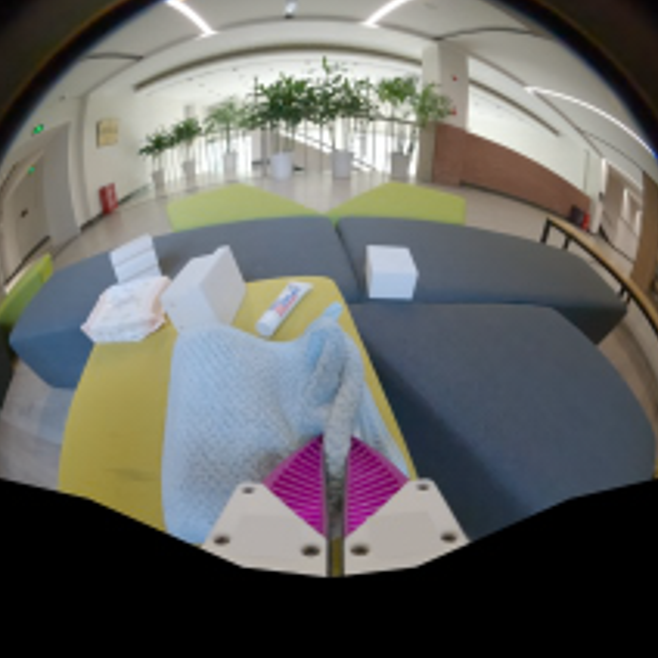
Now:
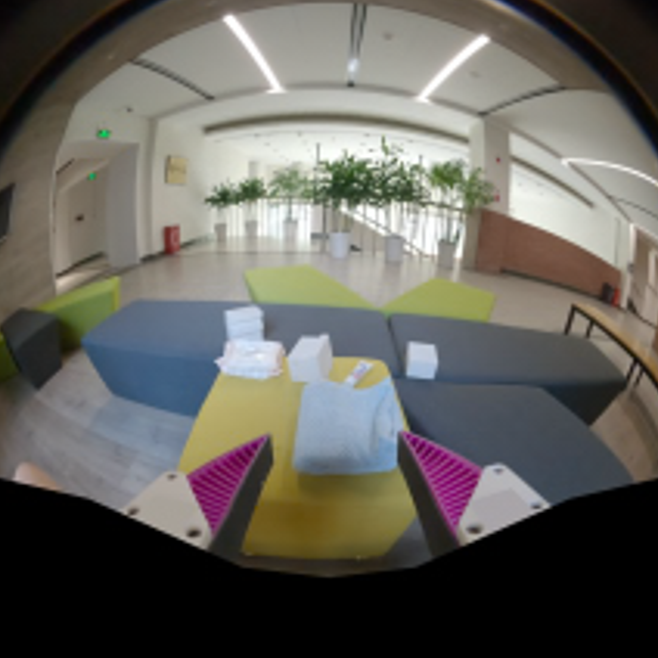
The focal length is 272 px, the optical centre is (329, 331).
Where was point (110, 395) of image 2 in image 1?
[49, 390]
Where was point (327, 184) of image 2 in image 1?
[264, 108]
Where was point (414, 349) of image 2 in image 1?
[378, 256]
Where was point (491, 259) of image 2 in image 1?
[450, 171]
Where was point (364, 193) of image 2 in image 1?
[305, 112]
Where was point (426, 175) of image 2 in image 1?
[374, 89]
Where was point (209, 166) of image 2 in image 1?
[142, 118]
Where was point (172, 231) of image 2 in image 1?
[107, 191]
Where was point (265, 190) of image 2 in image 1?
[200, 128]
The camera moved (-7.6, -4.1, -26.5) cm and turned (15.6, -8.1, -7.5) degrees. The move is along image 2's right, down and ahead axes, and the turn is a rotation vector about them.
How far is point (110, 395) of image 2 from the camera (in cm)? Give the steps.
Match in image 1: (49, 390)
Lens distortion: too large to triangulate
Depth by eye ~ 102.2 cm
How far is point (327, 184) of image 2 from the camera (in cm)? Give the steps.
Match in image 1: (264, 108)
Lens distortion: too large to triangulate
Depth by eye ~ 383.3 cm
